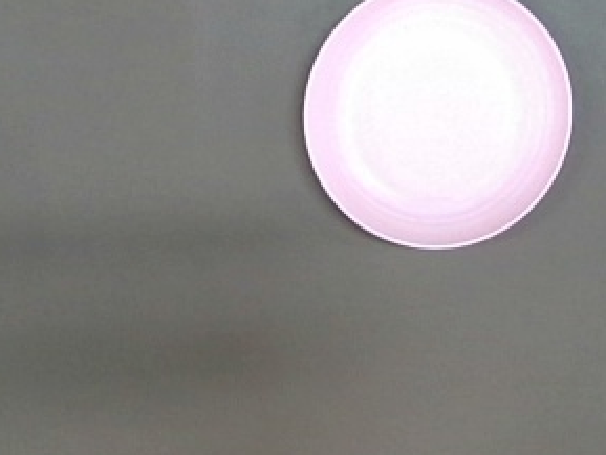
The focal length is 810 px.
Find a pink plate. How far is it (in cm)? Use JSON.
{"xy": [439, 91], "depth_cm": 60.6}
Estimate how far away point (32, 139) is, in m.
0.625
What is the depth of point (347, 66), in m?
0.599
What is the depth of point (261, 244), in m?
0.637
